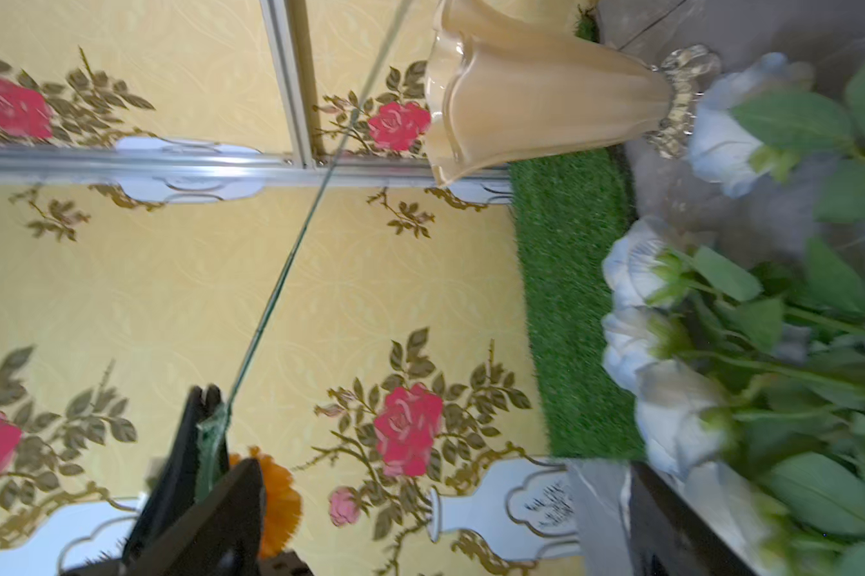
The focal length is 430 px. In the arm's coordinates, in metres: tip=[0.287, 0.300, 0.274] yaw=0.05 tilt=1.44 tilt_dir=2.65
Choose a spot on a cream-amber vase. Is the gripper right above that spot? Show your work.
Cream-amber vase: pixel (530, 91)
Going straight down, the gripper lands: right of the picture
Gap right in the picture ≈ -0.195 m
Gap up in the picture ≈ 0.162 m
Picture right, in the arm's axes = (cos(yaw), sin(yaw)) = (cos(0.05), sin(0.05)) = (0.999, 0.050)
Picture up, in the arm's axes = (-sin(yaw), cos(yaw)) = (-0.050, 0.999)
Move = gap right · picture right + gap up · picture up = -0.195 · (0.999, 0.050) + 0.162 · (-0.050, 0.999) = (-0.203, 0.152) m
Goal = tip + move = (0.287, 0.300) + (-0.203, 0.152) = (0.084, 0.452) m
Length of the move = √((-0.203)² + 0.152²) = 0.254 m
Lined up (within 0.02 m)? 0.254 ≥ 0.02, so no
